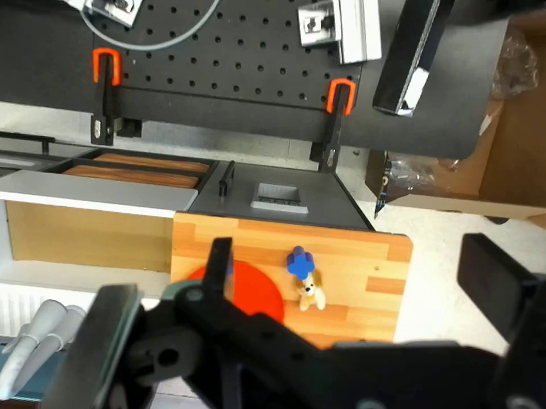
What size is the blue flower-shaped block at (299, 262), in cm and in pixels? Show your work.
Actual size ≈ 4.5 cm
Edge pixels: (289, 254), (311, 272)
Size in the image = √((311 − 289)² + (272 − 254)²) = 28 px
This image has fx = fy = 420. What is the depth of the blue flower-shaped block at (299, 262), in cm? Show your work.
Distance = focal length × actual size ÷ size in the image = 420 × 4.5 ÷ 28 = 67.5 cm
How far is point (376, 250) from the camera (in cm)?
69.6
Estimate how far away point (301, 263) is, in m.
0.652
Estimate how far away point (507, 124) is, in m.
1.152
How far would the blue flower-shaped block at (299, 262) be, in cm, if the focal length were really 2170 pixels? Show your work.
Distance = focal length × actual size ÷ size in the image = 2170 × 4.5 ÷ 28 = 348.8 cm
